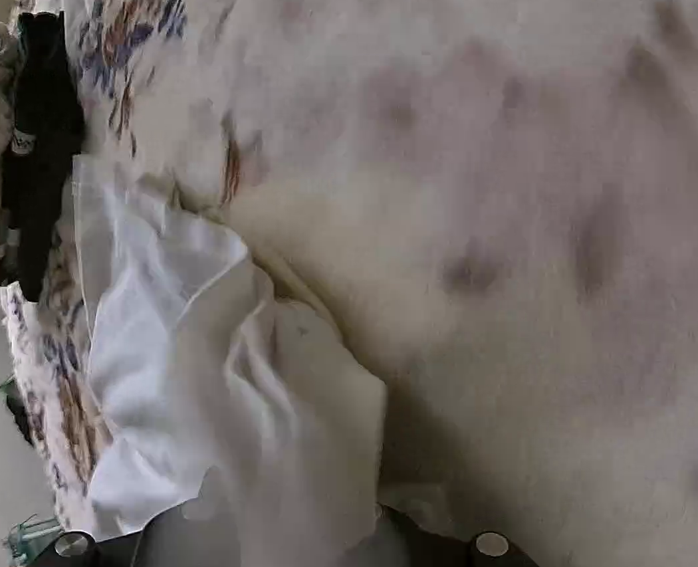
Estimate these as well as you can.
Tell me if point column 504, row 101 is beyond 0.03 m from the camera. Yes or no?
yes

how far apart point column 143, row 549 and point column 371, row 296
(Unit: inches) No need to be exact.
3 in

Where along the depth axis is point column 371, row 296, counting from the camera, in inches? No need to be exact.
4 in

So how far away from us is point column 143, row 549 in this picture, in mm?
61 mm

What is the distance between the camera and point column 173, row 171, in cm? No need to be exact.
16 cm

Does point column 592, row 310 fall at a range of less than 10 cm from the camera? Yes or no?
yes

